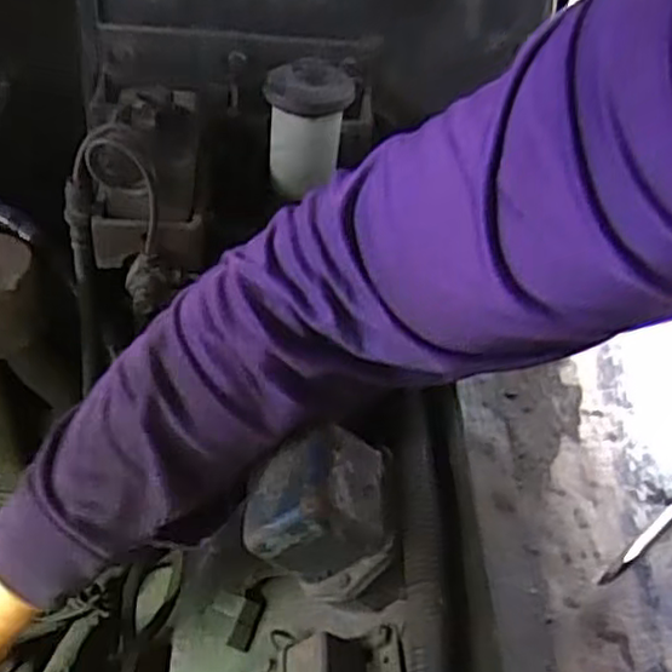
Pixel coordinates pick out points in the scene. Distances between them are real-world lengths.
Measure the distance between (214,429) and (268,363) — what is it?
4.1 centimetres

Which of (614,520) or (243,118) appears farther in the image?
(243,118)

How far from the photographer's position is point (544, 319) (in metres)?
0.303

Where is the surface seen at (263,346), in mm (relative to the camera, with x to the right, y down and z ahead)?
(-33, 6, 357)

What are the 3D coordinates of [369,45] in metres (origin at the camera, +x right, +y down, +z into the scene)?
(0.023, -0.217, 0.647)

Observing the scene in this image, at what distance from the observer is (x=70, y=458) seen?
0.377 meters

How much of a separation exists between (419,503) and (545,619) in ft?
0.264

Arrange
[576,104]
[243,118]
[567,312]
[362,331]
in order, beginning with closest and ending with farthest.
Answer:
[576,104]
[567,312]
[362,331]
[243,118]

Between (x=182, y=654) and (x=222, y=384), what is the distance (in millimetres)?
208

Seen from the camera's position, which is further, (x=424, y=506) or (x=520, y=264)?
(x=424, y=506)

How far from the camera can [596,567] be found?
35.5cm

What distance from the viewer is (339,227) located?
35.1 cm

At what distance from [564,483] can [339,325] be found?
0.138 m

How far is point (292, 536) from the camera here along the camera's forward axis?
1.179 feet

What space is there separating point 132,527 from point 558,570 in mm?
198

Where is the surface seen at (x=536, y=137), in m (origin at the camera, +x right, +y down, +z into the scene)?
(0.064, -0.063, 0.278)

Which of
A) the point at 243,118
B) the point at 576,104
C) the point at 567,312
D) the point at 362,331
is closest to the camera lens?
the point at 576,104

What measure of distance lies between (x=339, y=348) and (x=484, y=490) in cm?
9.6

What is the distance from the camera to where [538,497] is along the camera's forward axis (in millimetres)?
382

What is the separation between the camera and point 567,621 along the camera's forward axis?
13.11 inches

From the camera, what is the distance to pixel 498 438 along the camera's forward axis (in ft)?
1.320

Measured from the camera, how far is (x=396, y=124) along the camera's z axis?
2.265ft

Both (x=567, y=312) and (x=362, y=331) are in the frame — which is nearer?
(x=567, y=312)
